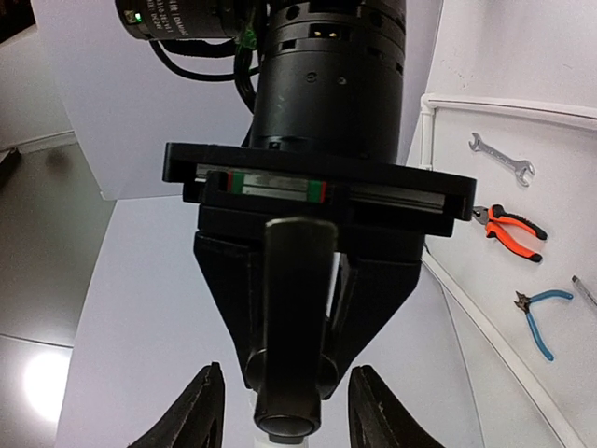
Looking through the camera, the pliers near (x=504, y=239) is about 430 mm away.
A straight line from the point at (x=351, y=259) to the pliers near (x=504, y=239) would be 471 mm long.
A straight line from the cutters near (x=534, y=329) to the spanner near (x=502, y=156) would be 285 mm long.
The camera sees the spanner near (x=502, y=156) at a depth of 443 mm.
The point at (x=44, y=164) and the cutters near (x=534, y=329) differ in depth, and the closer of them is the cutters near (x=534, y=329).
